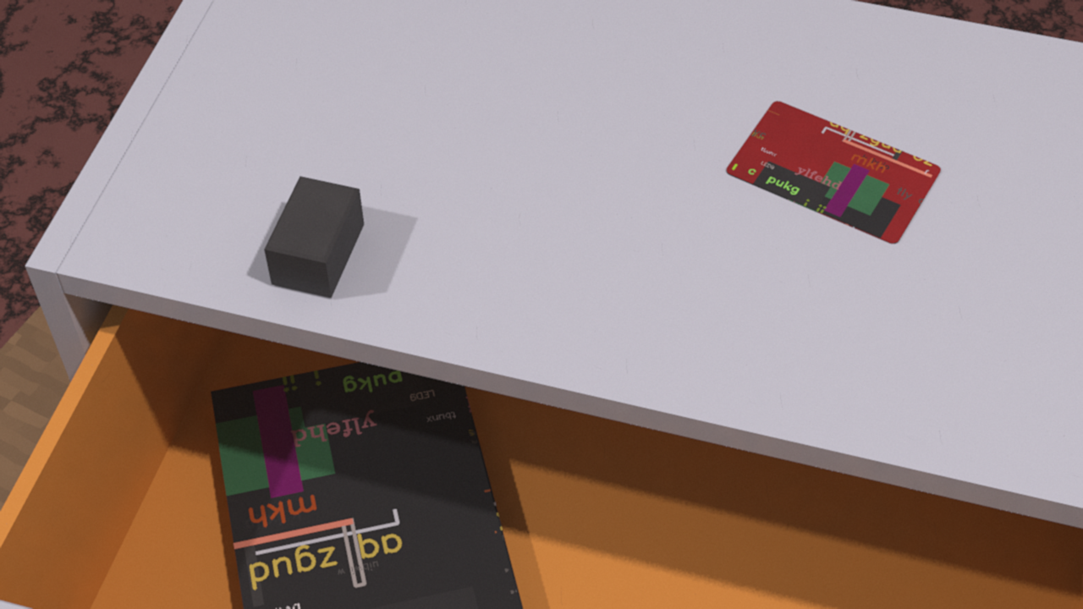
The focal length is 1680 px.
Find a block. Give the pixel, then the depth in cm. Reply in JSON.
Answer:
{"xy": [315, 237], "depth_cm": 71.9}

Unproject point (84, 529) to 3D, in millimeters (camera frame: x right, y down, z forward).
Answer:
(-214, 105, 789)

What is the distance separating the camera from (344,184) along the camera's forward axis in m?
0.773

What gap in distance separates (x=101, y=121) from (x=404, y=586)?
178.6 centimetres

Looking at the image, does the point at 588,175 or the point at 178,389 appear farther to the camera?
the point at 178,389

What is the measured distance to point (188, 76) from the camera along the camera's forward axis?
2.675ft

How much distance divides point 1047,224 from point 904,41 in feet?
0.418

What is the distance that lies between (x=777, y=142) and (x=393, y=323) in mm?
203

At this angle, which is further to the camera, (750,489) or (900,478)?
(750,489)

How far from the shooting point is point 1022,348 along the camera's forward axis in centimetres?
71.6

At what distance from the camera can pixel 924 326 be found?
2.374ft

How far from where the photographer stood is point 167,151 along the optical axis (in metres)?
0.785

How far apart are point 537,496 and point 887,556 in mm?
177

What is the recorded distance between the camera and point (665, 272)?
74.1cm

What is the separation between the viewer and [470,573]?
2.654ft

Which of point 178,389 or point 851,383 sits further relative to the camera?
point 178,389

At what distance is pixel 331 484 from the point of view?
839mm

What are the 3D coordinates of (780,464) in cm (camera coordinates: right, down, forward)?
(12.3, 8.3, 86.7)
